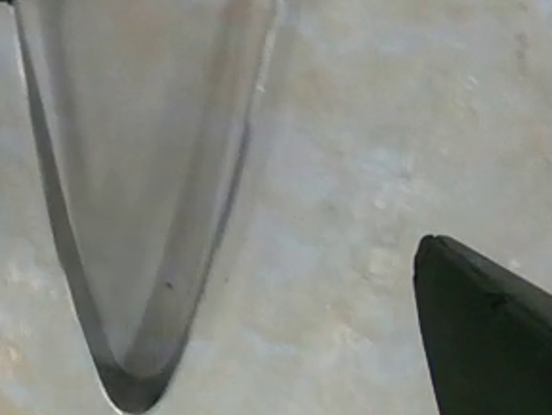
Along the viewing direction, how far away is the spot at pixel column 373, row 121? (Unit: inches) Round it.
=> 9in
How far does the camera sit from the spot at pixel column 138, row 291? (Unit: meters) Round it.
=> 0.22m
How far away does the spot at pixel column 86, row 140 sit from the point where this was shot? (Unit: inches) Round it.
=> 8in
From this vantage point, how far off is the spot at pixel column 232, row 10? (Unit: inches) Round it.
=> 8in
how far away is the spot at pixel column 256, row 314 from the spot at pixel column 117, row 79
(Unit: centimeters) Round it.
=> 8cm
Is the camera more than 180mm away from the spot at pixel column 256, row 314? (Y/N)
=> Y
